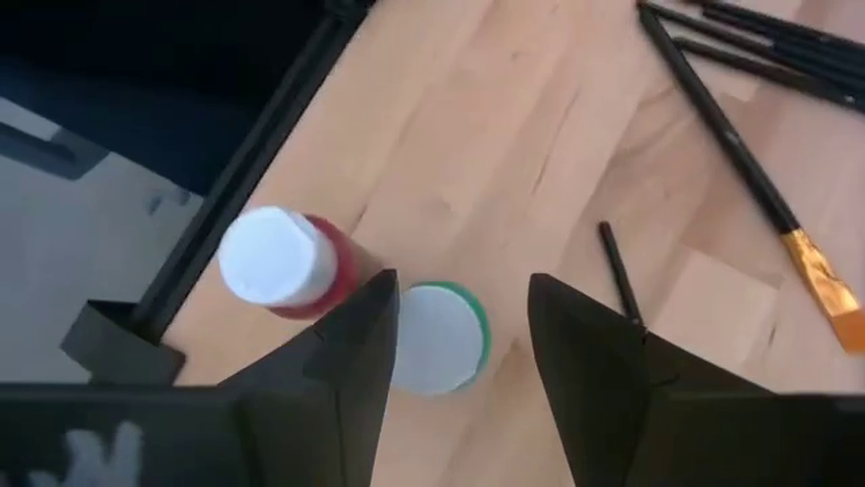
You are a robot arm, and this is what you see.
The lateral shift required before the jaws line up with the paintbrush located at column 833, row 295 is 17 cm to the right.
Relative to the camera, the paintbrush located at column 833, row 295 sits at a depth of 19 cm.
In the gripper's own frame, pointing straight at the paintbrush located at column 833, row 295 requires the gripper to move down.
